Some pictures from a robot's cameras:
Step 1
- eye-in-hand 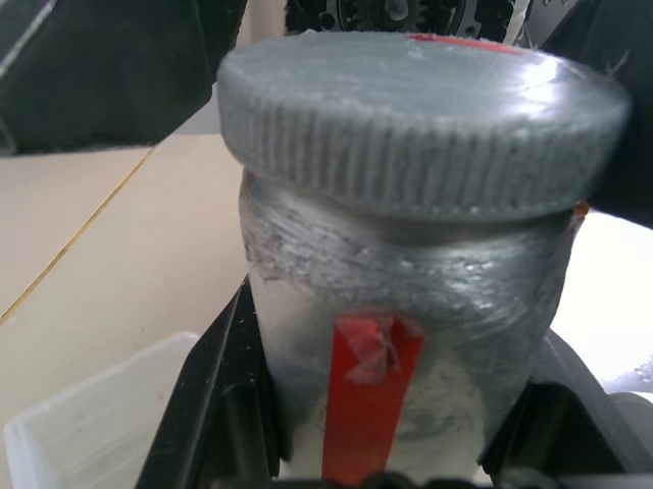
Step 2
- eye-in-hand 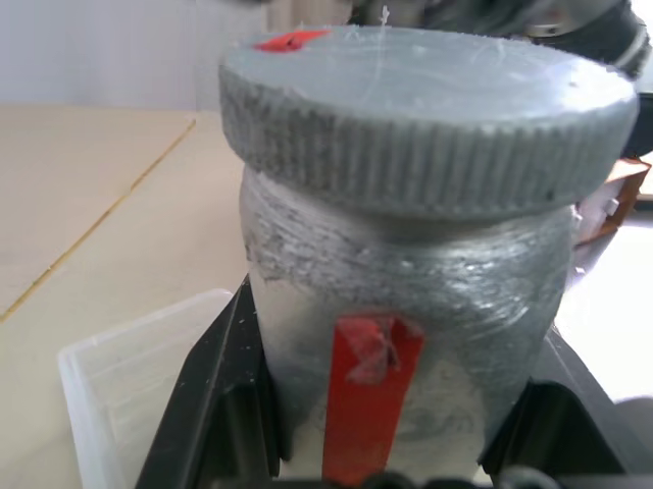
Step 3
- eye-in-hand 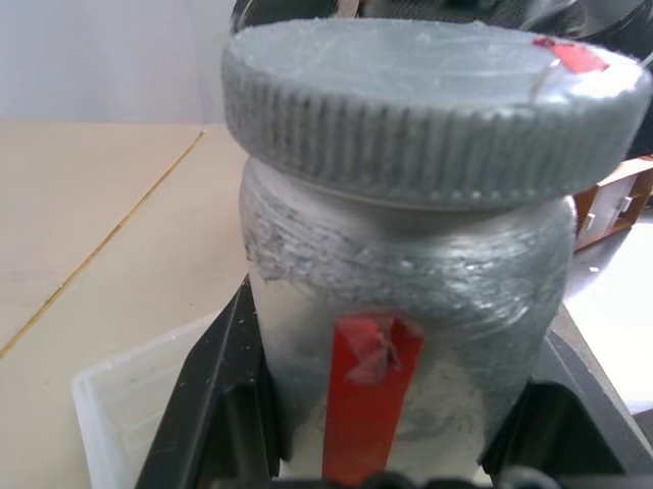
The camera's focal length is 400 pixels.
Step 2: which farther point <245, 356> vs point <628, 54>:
point <628, 54>
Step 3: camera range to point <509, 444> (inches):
2.6
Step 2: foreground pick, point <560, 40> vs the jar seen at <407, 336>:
jar seen at <407, 336>
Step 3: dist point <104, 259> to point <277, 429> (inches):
12.9
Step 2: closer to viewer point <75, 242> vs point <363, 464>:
point <363, 464>
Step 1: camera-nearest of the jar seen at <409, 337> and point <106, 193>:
jar seen at <409, 337>
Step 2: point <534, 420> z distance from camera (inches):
2.5
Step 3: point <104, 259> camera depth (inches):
13.4
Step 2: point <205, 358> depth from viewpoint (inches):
2.5
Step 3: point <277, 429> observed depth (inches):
2.7
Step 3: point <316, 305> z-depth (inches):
2.2
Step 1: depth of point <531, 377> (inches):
2.4
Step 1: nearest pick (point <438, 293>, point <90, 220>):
point <438, 293>
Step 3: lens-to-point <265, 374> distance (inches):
2.5
